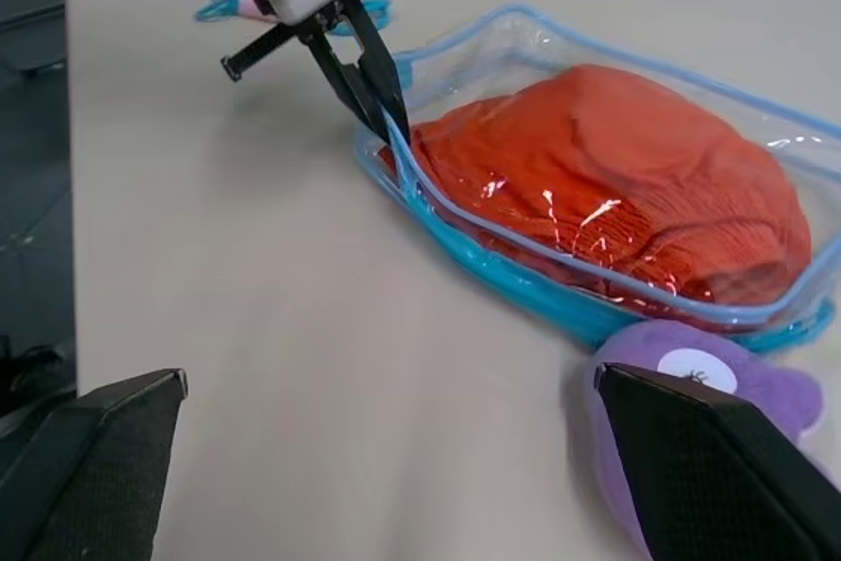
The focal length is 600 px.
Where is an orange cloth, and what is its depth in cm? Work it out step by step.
Location: (593, 161)
Endpoints: (462, 108), (809, 247)
Span in pixels = sqrt((809 - 462)^2 + (247 - 108)^2) = 374 px
True span: about 18.5 cm
Depth = focal length * true span / span in pixels = 600 * 18.5 / 374 = 29.7 cm
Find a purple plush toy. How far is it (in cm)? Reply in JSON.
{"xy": [667, 346], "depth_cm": 22.3}
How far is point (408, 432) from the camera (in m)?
0.24
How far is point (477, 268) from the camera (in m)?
0.27
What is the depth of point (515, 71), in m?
0.39
